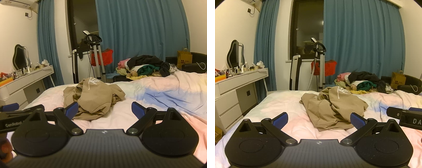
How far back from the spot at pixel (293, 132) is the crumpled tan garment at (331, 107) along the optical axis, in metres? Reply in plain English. Relative to the camera, the crumpled tan garment at (331, 107) is deeper than the spot at pixel (293, 132) by 0.07 metres.
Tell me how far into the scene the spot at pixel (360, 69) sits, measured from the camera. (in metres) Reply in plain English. The photo places the spot at pixel (360, 69) at a depth of 1.54 metres.
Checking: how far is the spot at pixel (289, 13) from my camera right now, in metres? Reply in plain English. Along the camera's viewing axis, the spot at pixel (289, 13) is 1.37 metres out.
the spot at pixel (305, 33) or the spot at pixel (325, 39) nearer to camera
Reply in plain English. Of the spot at pixel (305, 33) and the spot at pixel (325, 39), the camera is closer to the spot at pixel (325, 39).
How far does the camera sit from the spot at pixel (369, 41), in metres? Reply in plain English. The range from the camera to the spot at pixel (369, 41) is 1.38 metres.
